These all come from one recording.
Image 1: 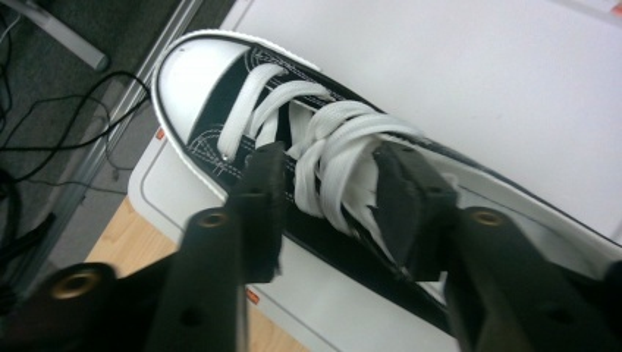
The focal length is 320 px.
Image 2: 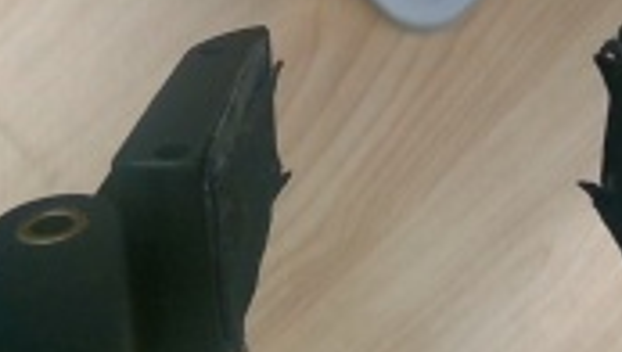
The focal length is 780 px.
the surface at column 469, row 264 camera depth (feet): 1
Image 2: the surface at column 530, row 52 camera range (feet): 1
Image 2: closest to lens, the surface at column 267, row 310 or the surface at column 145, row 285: surface at column 145, row 285
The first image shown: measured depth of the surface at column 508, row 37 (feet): 1
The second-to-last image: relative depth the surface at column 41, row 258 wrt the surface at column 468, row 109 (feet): 3
